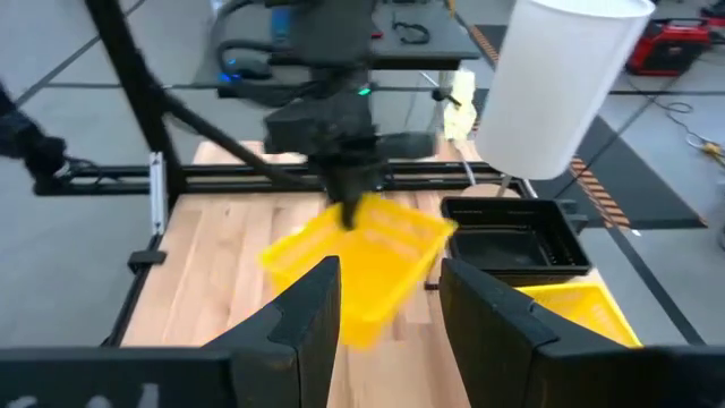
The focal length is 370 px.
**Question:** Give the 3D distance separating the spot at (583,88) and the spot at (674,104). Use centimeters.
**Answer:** 306.5cm.

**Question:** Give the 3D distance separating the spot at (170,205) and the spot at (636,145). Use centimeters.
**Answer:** 264.5cm.

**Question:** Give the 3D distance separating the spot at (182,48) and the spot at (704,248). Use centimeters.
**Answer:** 366.8cm.

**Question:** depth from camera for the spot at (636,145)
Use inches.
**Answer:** 89.9in.

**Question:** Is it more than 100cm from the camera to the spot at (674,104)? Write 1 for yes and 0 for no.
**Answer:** 1

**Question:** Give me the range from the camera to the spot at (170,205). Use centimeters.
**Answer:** 72.8cm.

